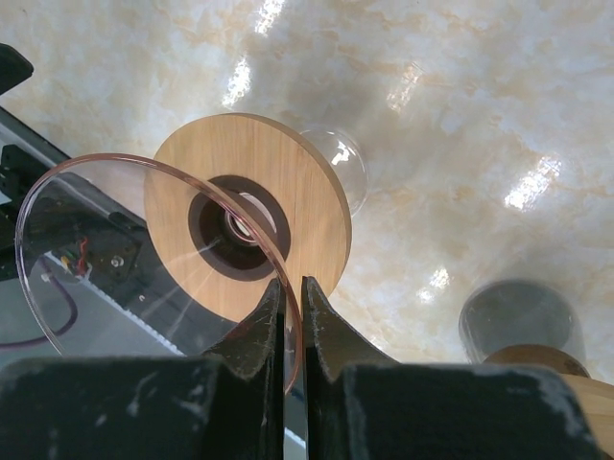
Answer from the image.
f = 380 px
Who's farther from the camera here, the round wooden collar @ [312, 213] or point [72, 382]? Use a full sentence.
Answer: In terms of distance to the camera, between the round wooden collar @ [312, 213] and point [72, 382] the larger belongs to the round wooden collar @ [312, 213].
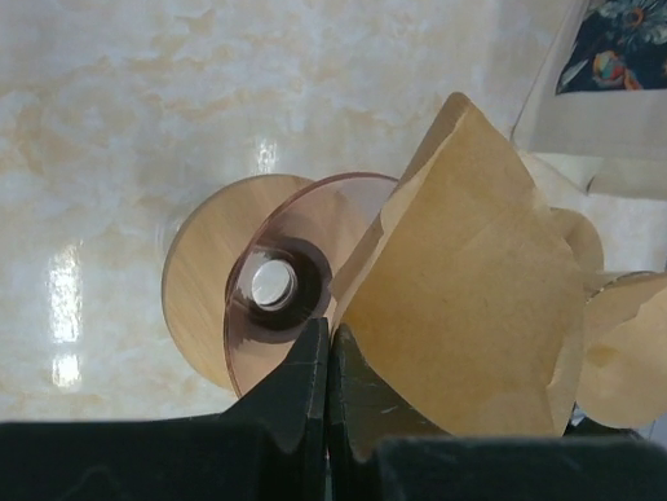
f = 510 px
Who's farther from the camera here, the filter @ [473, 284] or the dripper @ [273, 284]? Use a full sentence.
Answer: In terms of distance to the camera, between the filter @ [473, 284] and the dripper @ [273, 284] the larger belongs to the dripper.
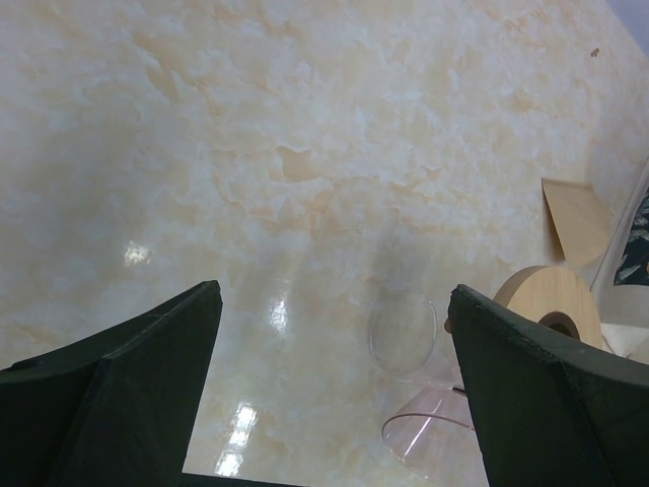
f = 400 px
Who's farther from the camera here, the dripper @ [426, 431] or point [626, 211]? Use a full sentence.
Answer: In terms of distance to the camera, between the dripper @ [426, 431] and point [626, 211] the larger belongs to point [626, 211].
